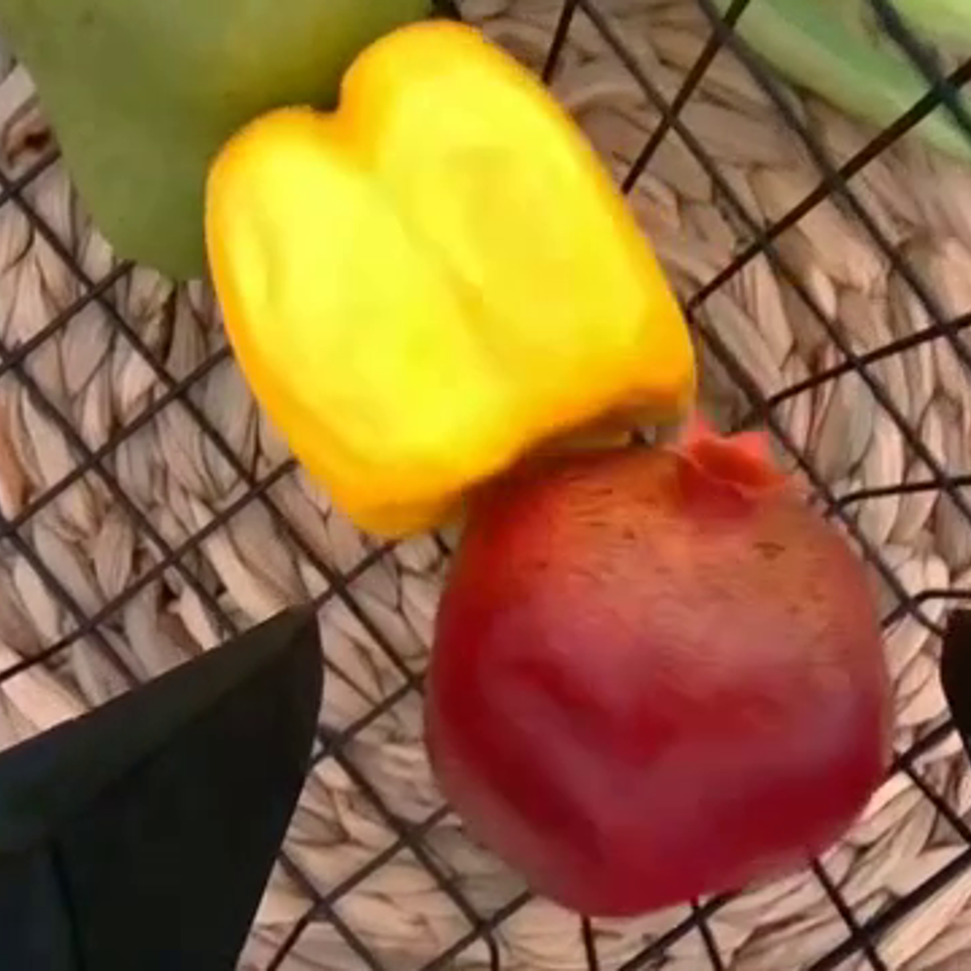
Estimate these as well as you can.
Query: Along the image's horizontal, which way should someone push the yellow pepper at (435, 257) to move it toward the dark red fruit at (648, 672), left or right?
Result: right
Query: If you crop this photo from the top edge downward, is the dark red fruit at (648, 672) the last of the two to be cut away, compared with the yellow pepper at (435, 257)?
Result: yes
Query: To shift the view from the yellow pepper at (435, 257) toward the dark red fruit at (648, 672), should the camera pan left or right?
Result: right
